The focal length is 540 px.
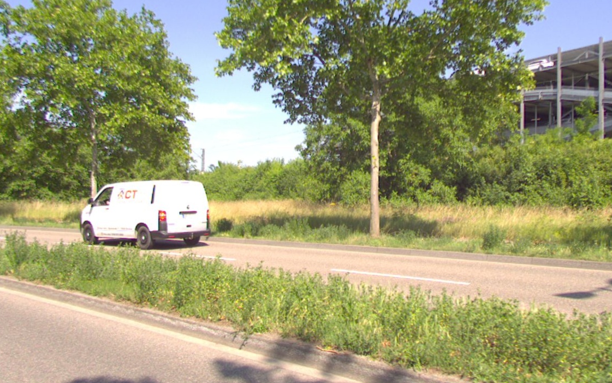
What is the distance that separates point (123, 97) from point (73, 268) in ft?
63.0

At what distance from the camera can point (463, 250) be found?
12.6 metres

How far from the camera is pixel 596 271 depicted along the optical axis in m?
10.2

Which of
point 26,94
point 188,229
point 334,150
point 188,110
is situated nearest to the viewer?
point 188,229

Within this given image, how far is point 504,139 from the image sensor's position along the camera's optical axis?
1437 inches

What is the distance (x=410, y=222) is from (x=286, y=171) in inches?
1671

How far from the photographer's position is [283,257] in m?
13.7

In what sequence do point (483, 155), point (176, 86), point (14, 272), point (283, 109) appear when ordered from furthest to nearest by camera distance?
point (483, 155), point (176, 86), point (283, 109), point (14, 272)

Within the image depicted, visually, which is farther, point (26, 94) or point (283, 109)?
point (26, 94)

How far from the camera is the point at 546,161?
35586mm

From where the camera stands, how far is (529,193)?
34.1 m

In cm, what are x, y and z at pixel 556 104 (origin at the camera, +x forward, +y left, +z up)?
(7251, -3416, 1156)

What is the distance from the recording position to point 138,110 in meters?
27.5

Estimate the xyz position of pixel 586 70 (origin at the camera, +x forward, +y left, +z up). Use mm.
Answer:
(67464, -35790, 14955)

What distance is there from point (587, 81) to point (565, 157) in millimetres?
40739

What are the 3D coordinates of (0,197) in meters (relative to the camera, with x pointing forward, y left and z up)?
(48.12, 26.01, -0.50)

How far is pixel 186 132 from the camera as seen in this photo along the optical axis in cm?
2688

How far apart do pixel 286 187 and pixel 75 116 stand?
34.2 metres

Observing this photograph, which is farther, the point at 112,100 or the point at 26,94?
the point at 112,100

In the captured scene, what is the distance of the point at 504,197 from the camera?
36.0 meters

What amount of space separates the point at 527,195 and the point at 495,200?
2399 millimetres

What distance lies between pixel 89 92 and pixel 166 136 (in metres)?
3.83

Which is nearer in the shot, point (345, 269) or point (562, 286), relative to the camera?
point (562, 286)
